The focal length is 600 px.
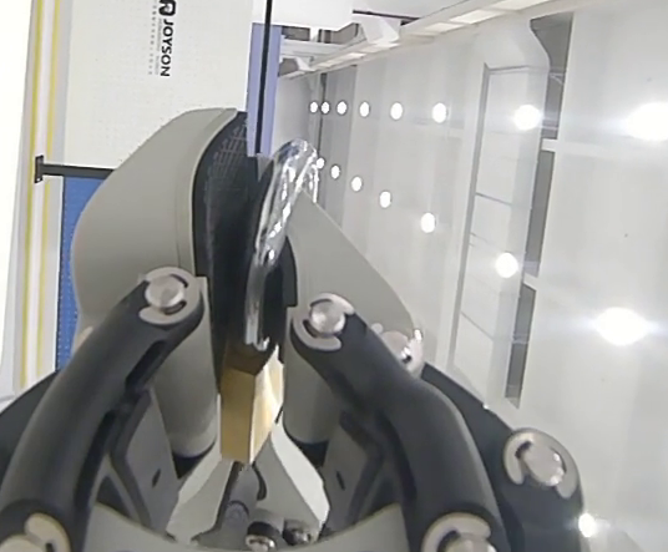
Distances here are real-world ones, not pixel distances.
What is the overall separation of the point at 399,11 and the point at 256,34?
14.990 ft

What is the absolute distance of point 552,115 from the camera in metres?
6.319

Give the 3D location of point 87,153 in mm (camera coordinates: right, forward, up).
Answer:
(-1340, 3072, 652)

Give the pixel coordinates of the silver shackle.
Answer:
[282,211]

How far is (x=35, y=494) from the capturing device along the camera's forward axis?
7.1 centimetres

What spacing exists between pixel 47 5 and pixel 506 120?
5.155 m

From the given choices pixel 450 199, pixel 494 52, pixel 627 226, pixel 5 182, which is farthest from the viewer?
pixel 450 199

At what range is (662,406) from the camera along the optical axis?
227.36 inches

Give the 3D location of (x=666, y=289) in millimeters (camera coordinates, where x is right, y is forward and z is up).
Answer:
(2884, 5574, -103)

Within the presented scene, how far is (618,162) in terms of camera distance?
224.66 inches

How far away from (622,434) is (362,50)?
16.600ft

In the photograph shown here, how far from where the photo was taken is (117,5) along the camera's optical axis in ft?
9.286

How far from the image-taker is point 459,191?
7.249 metres

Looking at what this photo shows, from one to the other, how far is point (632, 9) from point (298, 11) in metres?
3.428

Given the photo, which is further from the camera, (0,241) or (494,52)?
(494,52)

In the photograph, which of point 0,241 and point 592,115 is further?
point 592,115

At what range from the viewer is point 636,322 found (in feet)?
19.202

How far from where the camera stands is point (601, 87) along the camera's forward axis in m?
5.738
